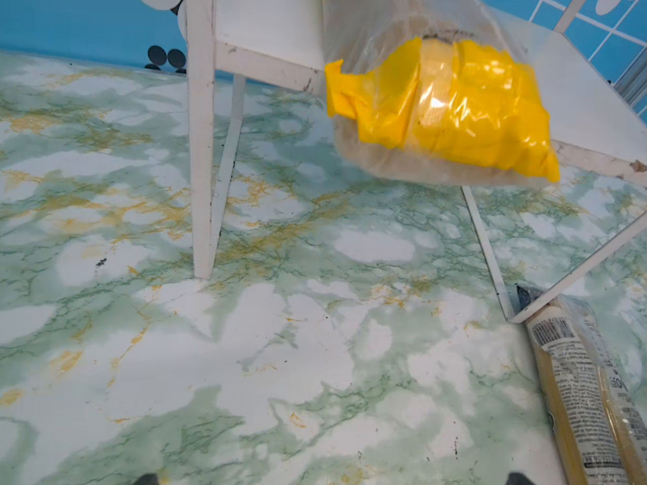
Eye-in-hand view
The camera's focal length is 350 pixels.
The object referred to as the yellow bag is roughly 7.5cm long.
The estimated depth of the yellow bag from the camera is 10.8cm.
